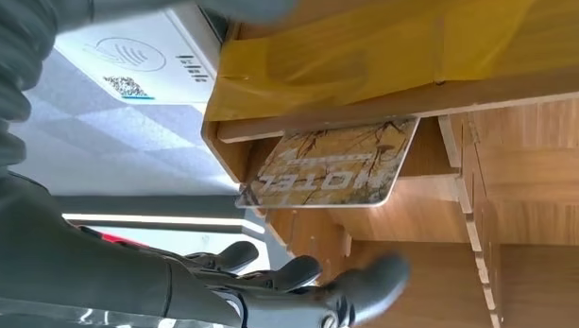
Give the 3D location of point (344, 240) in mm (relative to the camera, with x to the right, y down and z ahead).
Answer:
(39, 54, 282)

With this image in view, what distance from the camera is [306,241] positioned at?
24.4 cm

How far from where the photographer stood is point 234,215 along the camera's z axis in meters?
3.496

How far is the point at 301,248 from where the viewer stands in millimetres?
240

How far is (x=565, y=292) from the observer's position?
0.204 meters

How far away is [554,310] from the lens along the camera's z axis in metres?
0.203

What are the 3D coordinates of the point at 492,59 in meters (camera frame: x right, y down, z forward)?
(0.061, -0.031, 0.120)

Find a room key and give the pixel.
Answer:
(330,165)

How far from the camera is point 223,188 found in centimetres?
342.0

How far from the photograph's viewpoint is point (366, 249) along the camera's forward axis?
27.9cm

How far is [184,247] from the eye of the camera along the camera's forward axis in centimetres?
357.3
